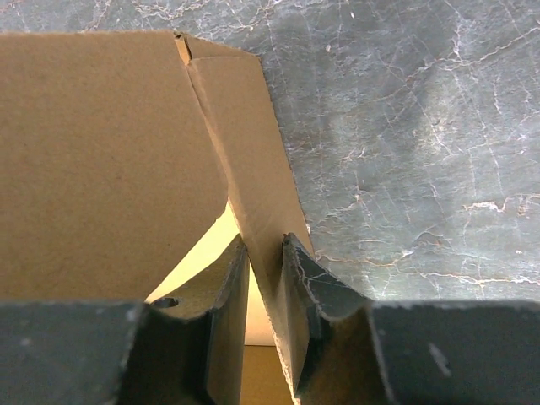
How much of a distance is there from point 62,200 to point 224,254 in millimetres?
58

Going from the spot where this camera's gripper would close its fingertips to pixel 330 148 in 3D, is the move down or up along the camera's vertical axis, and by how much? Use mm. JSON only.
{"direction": "up", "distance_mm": 45}

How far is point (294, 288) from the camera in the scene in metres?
0.086

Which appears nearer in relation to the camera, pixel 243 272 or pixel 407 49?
pixel 243 272

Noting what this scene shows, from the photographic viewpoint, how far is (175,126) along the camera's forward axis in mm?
97

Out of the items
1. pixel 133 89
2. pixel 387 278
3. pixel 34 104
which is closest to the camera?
pixel 34 104

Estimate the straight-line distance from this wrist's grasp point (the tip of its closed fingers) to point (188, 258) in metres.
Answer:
0.087

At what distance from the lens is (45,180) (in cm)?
6.2

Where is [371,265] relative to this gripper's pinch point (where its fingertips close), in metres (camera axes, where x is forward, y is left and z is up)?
(0.033, -0.058, -0.017)

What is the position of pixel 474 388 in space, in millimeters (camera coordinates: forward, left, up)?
(30, -19, -17)

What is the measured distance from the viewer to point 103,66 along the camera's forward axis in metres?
0.078

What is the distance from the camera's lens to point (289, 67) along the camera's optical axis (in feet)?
0.512

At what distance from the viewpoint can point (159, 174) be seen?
0.090 metres

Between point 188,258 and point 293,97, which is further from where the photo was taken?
point 188,258

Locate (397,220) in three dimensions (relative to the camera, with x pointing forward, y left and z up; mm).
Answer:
(168, -65, -9)

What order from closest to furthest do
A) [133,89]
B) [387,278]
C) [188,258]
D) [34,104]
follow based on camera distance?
[34,104] → [133,89] → [387,278] → [188,258]

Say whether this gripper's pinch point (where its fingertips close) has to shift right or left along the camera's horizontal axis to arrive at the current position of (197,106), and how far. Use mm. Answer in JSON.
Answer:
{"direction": "left", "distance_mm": 22}

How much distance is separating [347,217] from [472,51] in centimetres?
9.1

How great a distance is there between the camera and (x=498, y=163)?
5.63 inches

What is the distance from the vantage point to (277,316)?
13.9 centimetres

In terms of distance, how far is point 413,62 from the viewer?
0.456ft

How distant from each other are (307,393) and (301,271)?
3.3cm

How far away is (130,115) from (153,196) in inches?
0.83

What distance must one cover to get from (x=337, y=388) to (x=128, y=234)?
0.188 feet

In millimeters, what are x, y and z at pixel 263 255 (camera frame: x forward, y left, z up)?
(131, 2, -20)

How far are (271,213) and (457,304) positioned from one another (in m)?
0.110

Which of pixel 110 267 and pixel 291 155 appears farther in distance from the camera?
pixel 291 155
